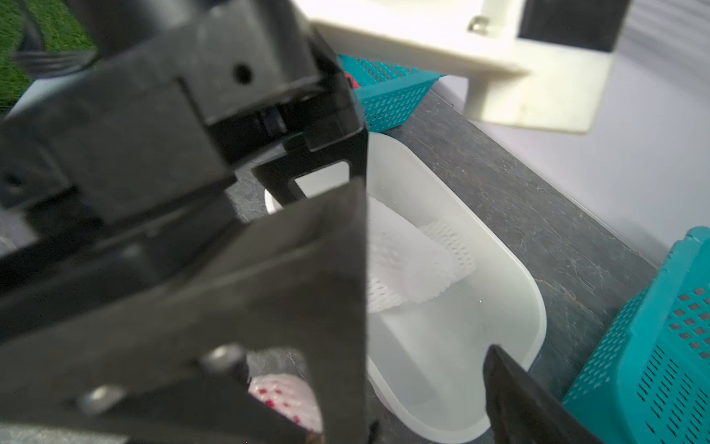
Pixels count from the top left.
The 3D distance between the point at (277, 359) and the point at (627, 334) comes to ten inches.
Looking at the point at (509, 82) and the point at (277, 359), the one further back is the point at (277, 359).
The distance from the camera to the point at (534, 85) is three inches.
The extra depth of the point at (481, 241) over the point at (627, 334) is three inches.
The point at (461, 359) appears at a camera distance of ten inches.
Measured in 3D, the distance from the point at (461, 359) to the point at (534, 85) is ten inches.
From the lens, the point at (649, 159) is about thirteen inches away.
